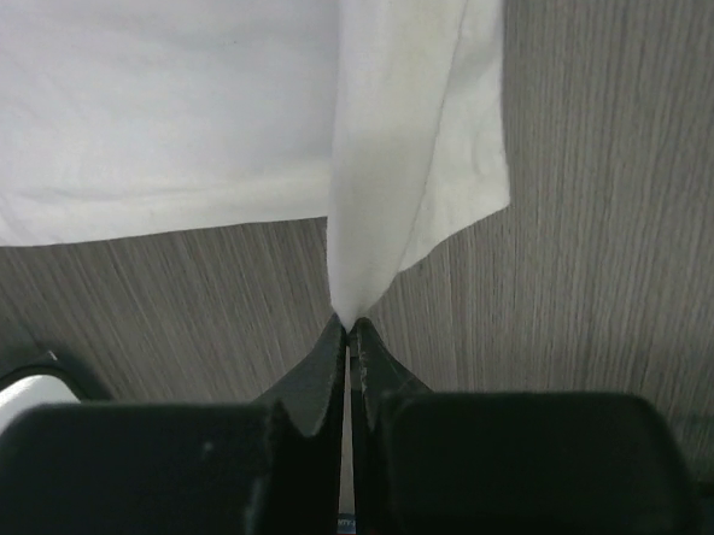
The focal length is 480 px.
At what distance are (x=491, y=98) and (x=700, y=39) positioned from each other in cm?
7.6

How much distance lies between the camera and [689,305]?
0.747 feet

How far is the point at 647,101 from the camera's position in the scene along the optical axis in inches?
7.26

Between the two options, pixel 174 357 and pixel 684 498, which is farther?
pixel 174 357

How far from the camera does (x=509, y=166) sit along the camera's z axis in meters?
0.21

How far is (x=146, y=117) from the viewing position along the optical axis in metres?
0.22

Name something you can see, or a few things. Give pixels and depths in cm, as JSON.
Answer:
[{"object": "white t-shirt", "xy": [156, 95], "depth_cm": 21.7}]

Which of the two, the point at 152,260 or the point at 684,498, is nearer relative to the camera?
the point at 684,498

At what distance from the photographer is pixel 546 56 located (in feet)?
0.60

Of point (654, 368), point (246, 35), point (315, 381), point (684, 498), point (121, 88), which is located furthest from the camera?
point (654, 368)

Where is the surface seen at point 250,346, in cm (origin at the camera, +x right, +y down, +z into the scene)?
(-6.5, 4.8, 29.1)

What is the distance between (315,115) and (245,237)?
0.08 m

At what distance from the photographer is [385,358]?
0.349 ft

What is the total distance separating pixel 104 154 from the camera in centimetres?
23.7

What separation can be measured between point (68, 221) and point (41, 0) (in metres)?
0.11

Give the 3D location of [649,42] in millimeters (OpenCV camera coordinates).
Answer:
(110, -84, 174)

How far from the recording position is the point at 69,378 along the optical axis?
0.31 m

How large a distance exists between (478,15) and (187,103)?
131mm
